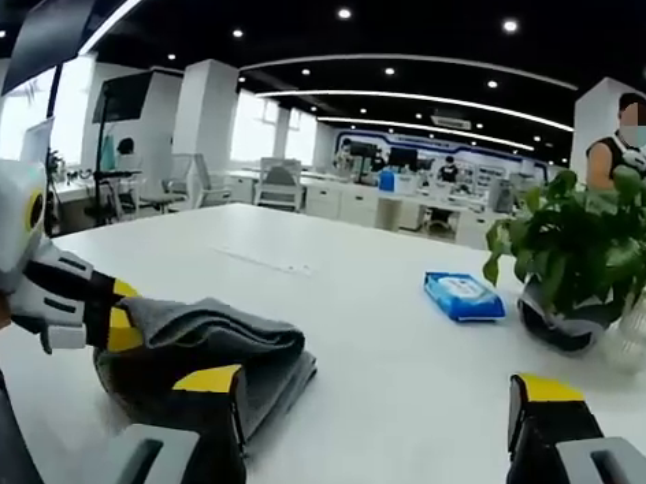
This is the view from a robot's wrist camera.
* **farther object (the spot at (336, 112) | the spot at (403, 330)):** the spot at (336, 112)
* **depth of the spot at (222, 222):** 1006 mm
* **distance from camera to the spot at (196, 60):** 3589 mm
